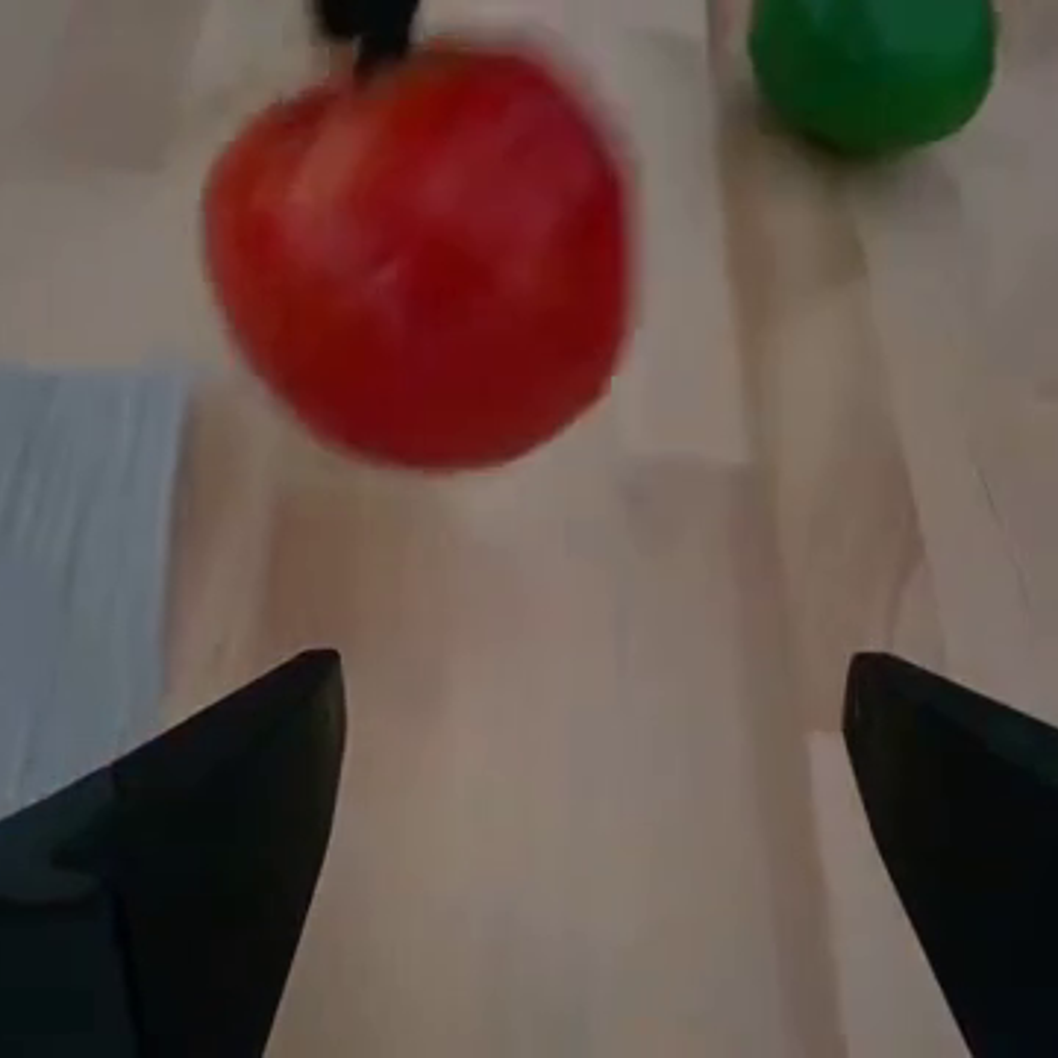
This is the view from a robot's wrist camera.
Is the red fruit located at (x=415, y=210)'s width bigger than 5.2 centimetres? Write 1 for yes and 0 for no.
1

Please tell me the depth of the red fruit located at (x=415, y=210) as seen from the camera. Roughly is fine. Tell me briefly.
The red fruit located at (x=415, y=210) appears at a camera distance of 15 centimetres.

